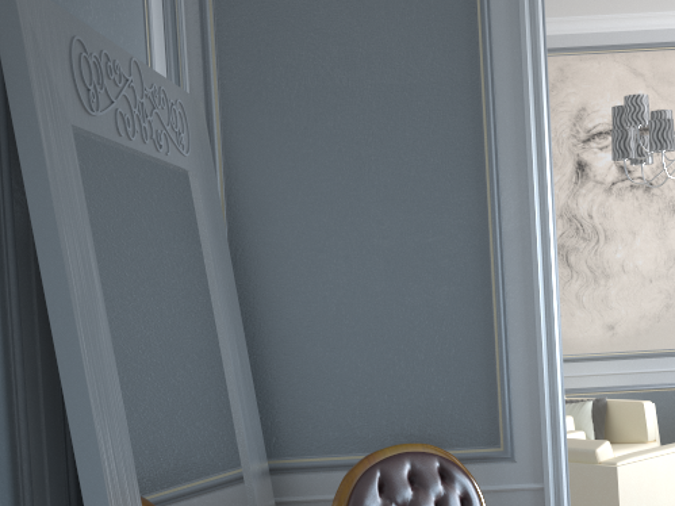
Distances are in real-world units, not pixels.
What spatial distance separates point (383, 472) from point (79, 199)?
132cm

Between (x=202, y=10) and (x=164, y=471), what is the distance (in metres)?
1.57

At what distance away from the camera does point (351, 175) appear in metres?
3.45

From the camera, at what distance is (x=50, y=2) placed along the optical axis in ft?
7.14

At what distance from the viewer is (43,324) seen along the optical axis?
218 centimetres

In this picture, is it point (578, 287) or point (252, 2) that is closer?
point (252, 2)

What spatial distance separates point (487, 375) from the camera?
3.39m

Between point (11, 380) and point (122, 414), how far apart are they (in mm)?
219

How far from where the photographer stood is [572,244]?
697 cm

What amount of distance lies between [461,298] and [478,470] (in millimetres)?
496

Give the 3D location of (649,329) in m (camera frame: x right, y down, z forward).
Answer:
(1.84, 0.45, 6.91)

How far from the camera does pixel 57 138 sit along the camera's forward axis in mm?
2082

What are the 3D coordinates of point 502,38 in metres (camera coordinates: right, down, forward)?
(0.47, -0.61, 3.41)

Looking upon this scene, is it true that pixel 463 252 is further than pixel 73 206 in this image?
Yes

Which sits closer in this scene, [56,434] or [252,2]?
[56,434]

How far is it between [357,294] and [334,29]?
75cm

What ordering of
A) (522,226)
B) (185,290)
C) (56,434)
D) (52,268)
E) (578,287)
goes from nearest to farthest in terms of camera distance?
(52,268), (56,434), (185,290), (522,226), (578,287)

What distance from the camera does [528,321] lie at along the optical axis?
3.39 m

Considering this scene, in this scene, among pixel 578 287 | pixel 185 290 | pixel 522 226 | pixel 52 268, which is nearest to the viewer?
pixel 52 268

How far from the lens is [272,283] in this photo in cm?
346

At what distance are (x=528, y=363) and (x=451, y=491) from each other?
44 cm

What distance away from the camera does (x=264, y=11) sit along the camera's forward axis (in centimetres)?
348

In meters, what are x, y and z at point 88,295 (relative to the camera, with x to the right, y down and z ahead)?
(-0.42, 0.07, 2.08)
